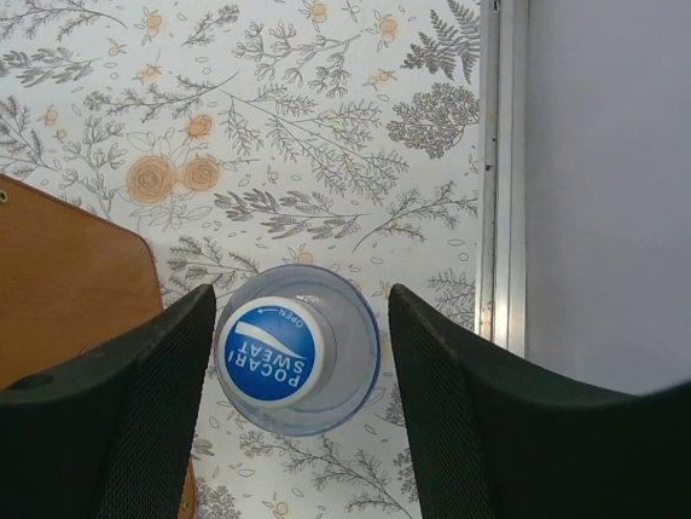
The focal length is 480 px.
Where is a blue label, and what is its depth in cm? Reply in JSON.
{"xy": [271, 344], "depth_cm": 12.4}
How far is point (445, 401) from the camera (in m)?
0.088
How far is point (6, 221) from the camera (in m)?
0.202
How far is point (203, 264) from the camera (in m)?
0.347
